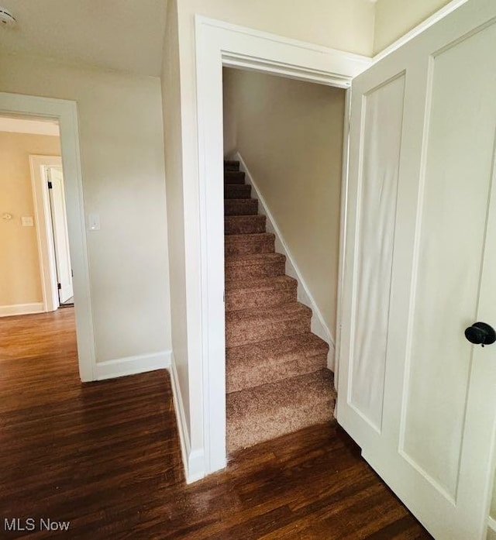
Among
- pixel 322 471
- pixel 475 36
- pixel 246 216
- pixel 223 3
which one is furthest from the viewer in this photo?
pixel 246 216

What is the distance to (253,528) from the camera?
3.94ft

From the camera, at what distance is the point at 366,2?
1461 millimetres

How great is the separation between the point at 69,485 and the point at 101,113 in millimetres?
2359

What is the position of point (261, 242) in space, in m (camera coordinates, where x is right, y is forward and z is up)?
(0.13, 2.78, 0.28)

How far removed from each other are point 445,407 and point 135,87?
2.74 m

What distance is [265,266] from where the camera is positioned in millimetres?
2584

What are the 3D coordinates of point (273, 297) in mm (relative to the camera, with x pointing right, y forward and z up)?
(216, 2404, -240)

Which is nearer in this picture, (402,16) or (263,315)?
(402,16)

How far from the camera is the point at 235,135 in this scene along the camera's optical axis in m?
3.79

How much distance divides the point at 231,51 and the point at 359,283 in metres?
1.27

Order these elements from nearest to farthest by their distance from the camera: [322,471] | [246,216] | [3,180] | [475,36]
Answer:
[475,36]
[322,471]
[246,216]
[3,180]

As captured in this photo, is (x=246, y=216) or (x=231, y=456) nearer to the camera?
(x=231, y=456)

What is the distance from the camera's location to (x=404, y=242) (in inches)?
48.5

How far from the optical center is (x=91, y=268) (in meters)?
2.20

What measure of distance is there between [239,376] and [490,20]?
196 centimetres

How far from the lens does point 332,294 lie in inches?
80.8

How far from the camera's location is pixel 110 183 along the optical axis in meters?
2.18

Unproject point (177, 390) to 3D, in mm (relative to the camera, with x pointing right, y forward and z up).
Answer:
(-513, 2023, -874)

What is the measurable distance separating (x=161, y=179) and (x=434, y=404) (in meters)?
2.28

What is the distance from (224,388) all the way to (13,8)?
2234 millimetres

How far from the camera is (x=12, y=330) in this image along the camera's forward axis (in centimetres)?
332

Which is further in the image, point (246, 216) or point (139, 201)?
point (246, 216)
